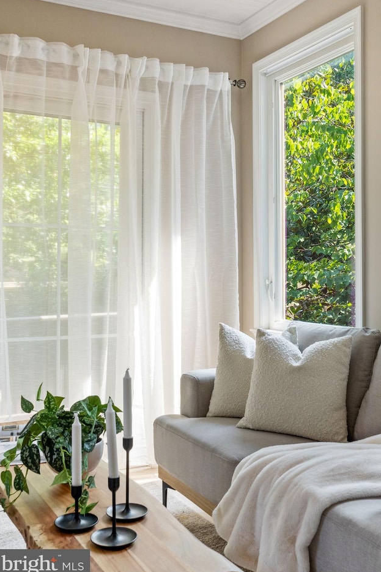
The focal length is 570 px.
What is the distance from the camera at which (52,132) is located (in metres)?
3.30

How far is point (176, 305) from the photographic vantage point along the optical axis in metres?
3.59

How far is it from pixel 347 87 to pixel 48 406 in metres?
2.40

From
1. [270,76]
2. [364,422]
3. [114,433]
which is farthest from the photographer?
[270,76]

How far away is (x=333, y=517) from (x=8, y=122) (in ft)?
8.64

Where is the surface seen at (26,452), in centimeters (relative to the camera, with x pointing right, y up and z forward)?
(-47, -48, 165)

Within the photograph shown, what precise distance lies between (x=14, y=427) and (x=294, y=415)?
1198mm

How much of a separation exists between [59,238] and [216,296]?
42.5 inches

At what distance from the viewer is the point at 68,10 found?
11.1ft

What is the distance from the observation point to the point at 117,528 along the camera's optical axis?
146cm

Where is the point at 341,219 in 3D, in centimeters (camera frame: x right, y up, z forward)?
(85, 37, 321)

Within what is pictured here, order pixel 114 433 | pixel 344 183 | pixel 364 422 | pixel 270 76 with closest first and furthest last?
pixel 114 433 < pixel 364 422 < pixel 344 183 < pixel 270 76

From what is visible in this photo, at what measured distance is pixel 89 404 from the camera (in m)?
1.84

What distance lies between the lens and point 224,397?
274 centimetres

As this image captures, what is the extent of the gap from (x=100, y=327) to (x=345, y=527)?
6.89 feet

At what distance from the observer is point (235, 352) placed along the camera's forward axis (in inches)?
111

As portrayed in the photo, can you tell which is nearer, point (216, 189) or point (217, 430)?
point (217, 430)

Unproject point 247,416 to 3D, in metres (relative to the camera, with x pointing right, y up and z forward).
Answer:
(0.25, -0.57, 2.51)

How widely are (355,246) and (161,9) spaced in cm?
194

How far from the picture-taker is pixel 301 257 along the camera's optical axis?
3549 millimetres

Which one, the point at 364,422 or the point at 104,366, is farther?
the point at 104,366

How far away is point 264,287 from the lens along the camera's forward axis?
3.80 metres

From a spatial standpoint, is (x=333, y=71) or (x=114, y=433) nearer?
(x=114, y=433)
